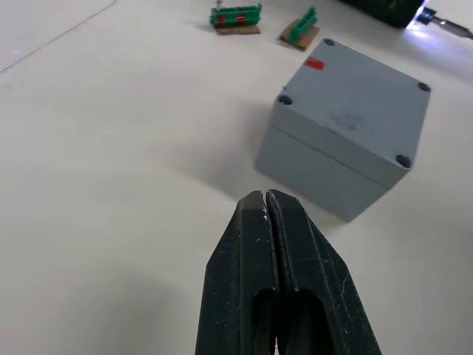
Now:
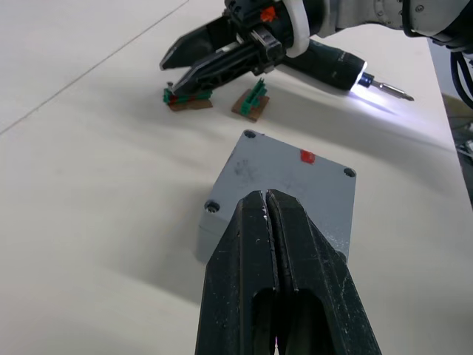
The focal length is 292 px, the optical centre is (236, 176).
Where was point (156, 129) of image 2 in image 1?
[205, 50]
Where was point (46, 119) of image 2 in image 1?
[98, 34]
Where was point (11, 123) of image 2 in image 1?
[66, 35]
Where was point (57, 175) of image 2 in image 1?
[111, 85]
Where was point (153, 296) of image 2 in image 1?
[205, 195]
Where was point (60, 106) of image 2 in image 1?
[111, 23]
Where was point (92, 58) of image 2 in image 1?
out of view
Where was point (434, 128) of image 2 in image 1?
out of view
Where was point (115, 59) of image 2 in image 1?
out of view
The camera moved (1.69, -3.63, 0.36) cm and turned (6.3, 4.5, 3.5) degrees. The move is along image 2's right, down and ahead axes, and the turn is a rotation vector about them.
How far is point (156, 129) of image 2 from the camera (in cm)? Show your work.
In image 1: (205, 50)
Lens distortion: small
Corrected for the turn = (205, 50) rotated by (-6.3, -4.5, -3.5) degrees = (177, 88)
Parallax in y = 88 - 129 = -41 px
Pixels from centre = 88 - 176 = -88 px
Depth = (focal length * move down - pixels from centre * move ahead) / parallax = (292 * (-3.63) - (-88) * 0.36) / (-41) = (-1059.96 - (-31.68)) / (-41) = -1028.28 / (-41) = 25.1 cm
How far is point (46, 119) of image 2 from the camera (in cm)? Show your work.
In image 1: (98, 34)
Lens distortion: small
Corrected for the turn = (98, 34) rotated by (-6.3, -4.5, -3.5) degrees = (68, 76)
Parallax in y = 76 - 119 = -43 px
Pixels from centre = 76 - 176 = -100 px
Depth = (focal length * move down - pixels from centre * move ahead) / parallax = (292 * (-3.63) - (-100) * 0.36) / (-43) = (-1059.96 - (-36)) / (-43) = -1023.96 / (-43) = 23.8 cm
